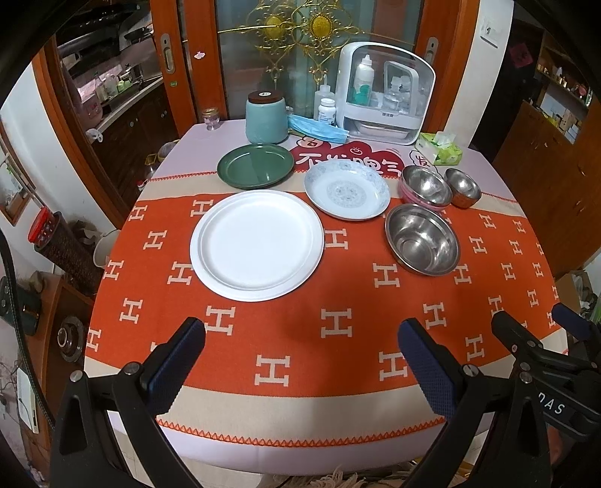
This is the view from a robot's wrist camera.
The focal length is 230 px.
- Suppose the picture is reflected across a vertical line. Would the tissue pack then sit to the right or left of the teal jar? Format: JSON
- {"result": "left"}
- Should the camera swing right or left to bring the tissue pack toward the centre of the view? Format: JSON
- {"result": "right"}
